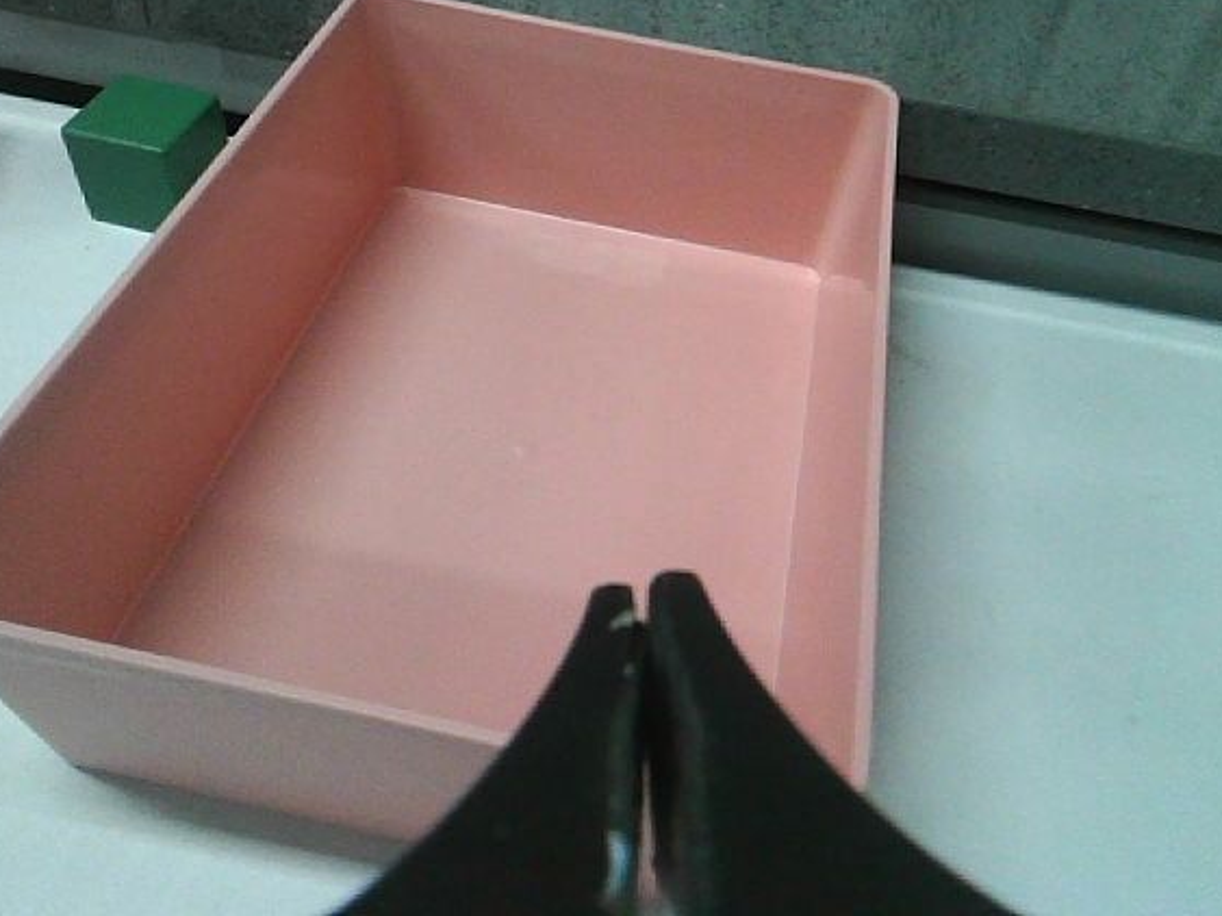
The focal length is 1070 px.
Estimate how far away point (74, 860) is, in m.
0.309
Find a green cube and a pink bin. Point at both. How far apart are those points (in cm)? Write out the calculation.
Green cube: pixel (146, 135), depth ≈ 46.7 cm
Pink bin: pixel (506, 328), depth ≈ 47.4 cm
Gap across the image ≈ 17.6 cm
Depth gap = 47.4 − 46.7 = 0.7 cm
Distance = √(gap across the image² + depth gap²) = √(17.6² + 0.7²) = 17.6 cm
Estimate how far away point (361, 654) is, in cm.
36.0
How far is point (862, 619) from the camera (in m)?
0.279
